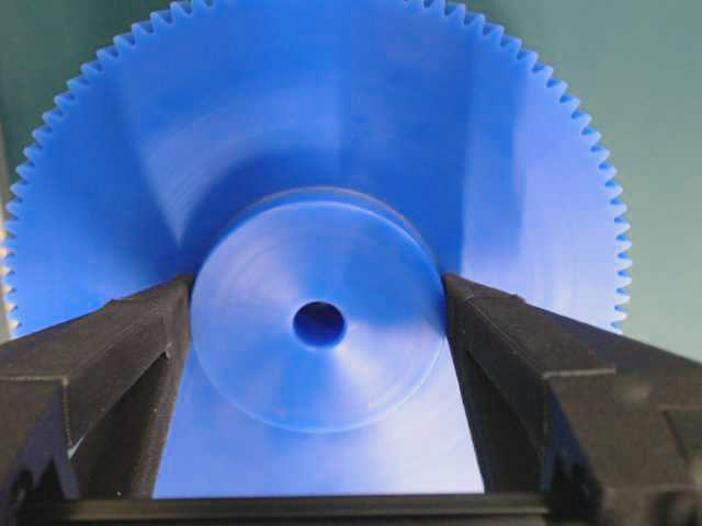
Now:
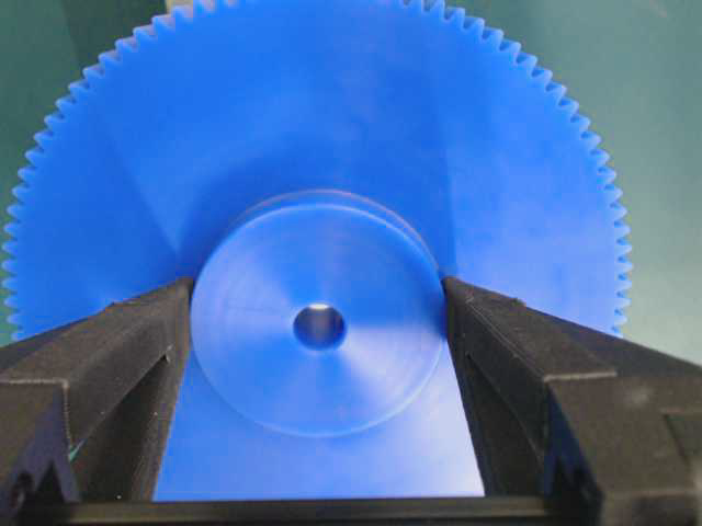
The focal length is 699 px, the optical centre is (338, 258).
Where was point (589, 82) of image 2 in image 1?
out of view
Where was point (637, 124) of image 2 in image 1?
out of view
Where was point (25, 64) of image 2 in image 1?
out of view
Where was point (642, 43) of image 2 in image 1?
out of view
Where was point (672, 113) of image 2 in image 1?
out of view
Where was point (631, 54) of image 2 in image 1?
out of view
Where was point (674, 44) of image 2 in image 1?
out of view
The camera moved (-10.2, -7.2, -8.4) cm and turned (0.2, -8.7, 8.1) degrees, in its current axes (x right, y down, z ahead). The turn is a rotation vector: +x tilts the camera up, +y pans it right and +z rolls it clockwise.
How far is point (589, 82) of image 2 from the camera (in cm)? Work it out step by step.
In image 1: out of view, so can't triangulate
Depth by eye ≈ 25.4 cm
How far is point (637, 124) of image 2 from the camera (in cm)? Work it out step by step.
In image 1: out of view, so can't triangulate
Depth by eye ≈ 25.8 cm
